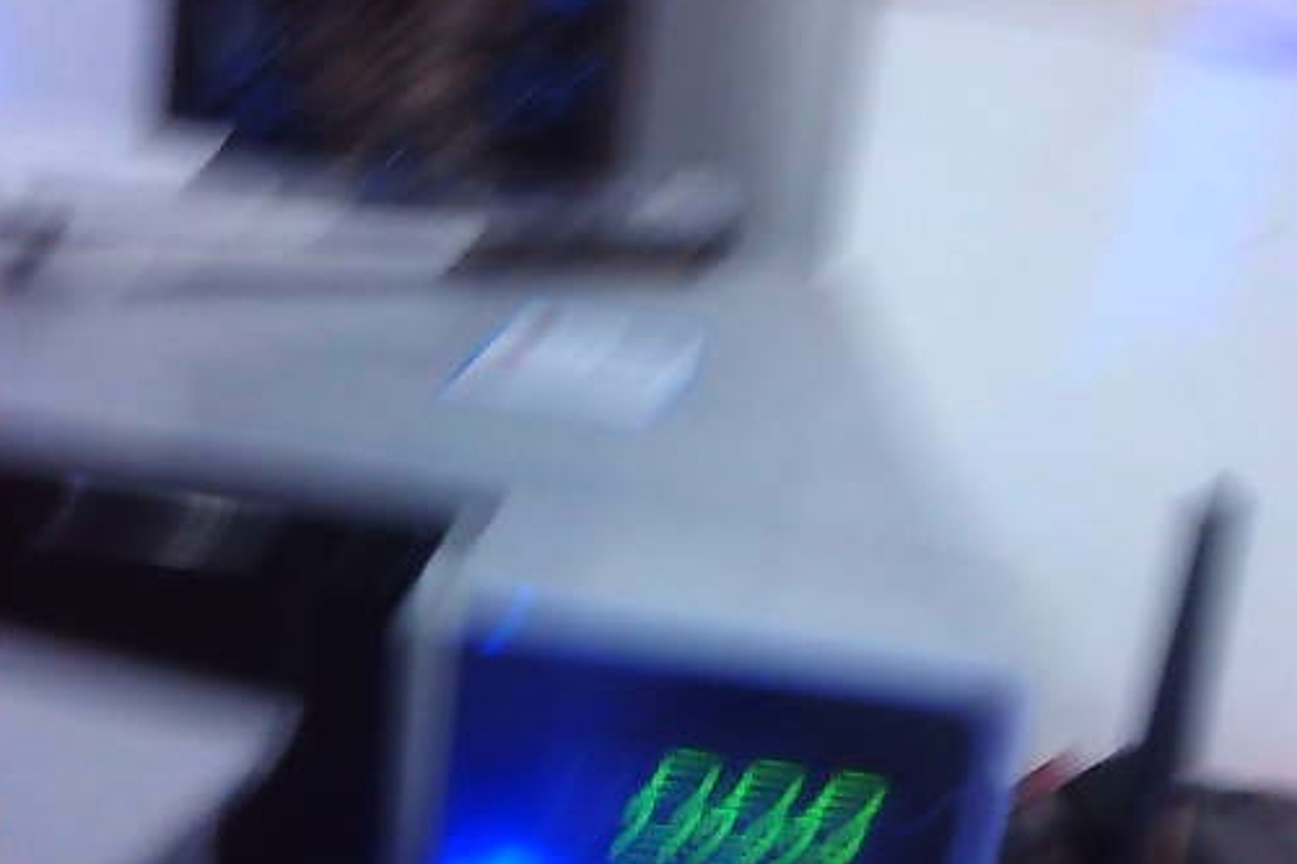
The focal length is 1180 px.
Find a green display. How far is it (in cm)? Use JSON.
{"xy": [717, 828], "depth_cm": 16.1}
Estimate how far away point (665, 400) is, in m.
0.239
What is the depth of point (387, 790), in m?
0.150
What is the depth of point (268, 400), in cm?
19.9
